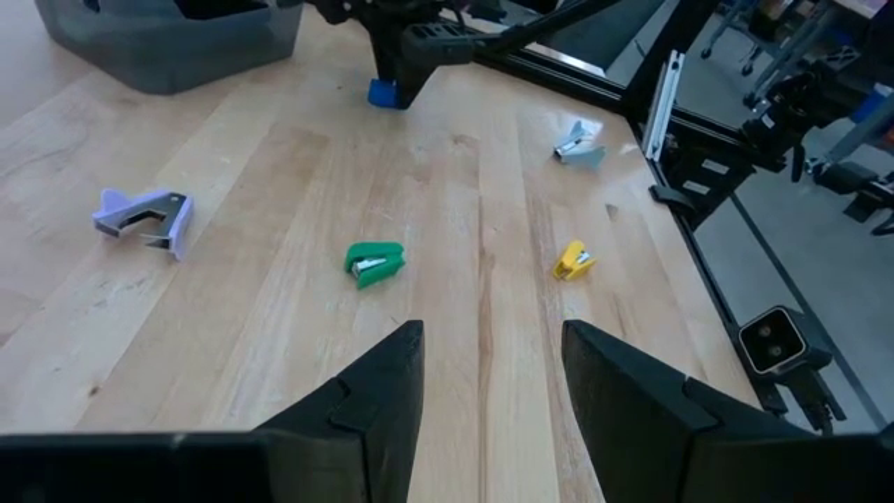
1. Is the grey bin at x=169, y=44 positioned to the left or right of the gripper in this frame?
left
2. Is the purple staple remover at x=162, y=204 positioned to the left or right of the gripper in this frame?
left
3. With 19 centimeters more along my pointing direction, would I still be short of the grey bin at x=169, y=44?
yep
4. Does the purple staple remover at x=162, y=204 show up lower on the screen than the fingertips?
nope
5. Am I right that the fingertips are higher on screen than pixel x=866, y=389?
yep
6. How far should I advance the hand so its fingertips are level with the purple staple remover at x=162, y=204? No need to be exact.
0.17 meters
